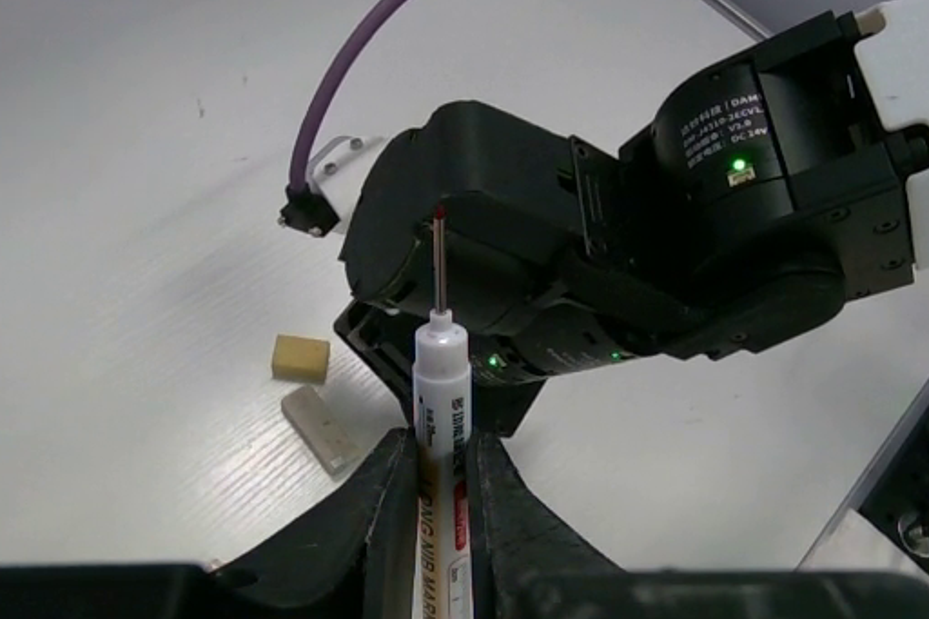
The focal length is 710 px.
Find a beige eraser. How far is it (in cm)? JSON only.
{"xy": [298, 358], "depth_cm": 42.9}
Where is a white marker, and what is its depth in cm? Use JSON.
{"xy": [440, 340], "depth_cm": 13.5}
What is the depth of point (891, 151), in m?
0.188
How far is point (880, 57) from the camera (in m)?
0.194
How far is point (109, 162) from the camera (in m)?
0.480
